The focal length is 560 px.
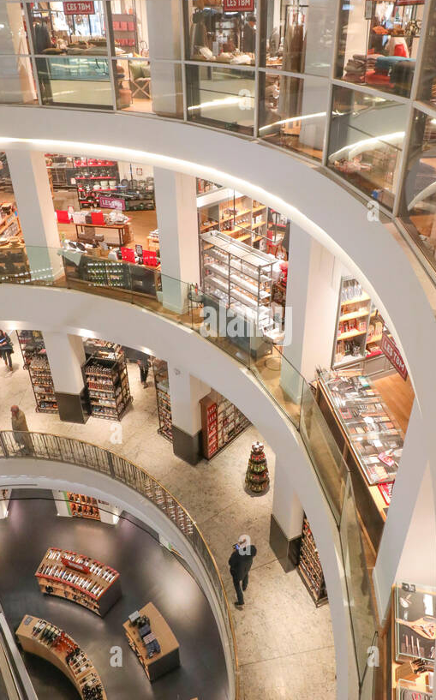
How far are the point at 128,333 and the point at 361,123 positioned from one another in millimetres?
6389

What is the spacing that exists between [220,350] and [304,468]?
103 inches

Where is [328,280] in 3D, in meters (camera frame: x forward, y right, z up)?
(7.39, 1.48, 0.92)

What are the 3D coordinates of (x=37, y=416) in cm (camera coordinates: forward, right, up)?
(1333, -423, -158)

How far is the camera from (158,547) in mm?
12947

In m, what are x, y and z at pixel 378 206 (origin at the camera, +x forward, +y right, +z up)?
(4.26, 1.24, 1.10)

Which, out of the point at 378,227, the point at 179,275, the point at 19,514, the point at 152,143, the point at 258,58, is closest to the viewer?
the point at 378,227

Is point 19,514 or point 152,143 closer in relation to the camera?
point 152,143

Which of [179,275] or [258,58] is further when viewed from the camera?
[179,275]

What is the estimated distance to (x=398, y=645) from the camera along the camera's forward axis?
4.14 m

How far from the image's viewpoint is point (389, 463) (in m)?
5.68

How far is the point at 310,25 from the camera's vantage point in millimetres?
5713

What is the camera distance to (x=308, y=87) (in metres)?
6.00

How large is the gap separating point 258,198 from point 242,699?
6966 millimetres

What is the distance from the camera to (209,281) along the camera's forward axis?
35.6 ft

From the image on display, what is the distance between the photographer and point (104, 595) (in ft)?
37.6

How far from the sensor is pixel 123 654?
436 inches

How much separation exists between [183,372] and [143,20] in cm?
585

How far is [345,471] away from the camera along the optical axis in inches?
219

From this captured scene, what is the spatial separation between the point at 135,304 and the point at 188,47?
4136 mm

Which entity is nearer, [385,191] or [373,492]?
[385,191]

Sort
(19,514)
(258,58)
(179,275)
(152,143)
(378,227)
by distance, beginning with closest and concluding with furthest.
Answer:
(378,227), (258,58), (152,143), (179,275), (19,514)

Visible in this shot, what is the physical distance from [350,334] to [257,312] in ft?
5.54
